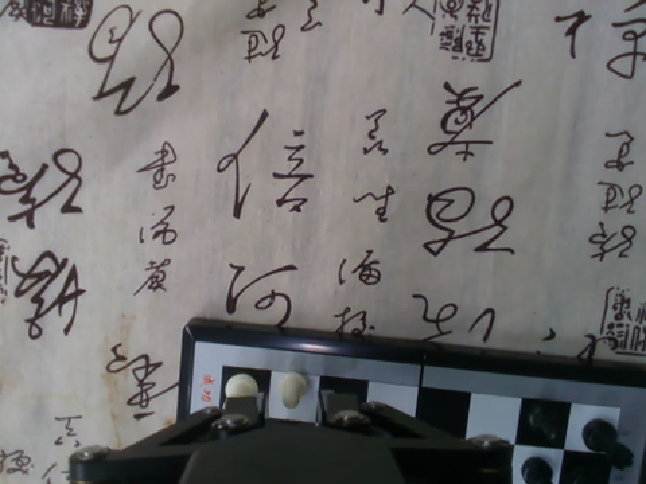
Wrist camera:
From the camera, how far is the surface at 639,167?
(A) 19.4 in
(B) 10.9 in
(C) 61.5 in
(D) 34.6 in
B
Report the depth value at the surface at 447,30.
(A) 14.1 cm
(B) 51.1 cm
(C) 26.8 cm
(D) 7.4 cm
C
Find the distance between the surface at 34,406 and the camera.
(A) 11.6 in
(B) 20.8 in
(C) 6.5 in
A
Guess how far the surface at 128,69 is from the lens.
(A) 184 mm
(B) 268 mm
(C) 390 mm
B
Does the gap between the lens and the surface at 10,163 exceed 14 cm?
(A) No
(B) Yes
B
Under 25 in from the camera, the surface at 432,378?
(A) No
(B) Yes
B
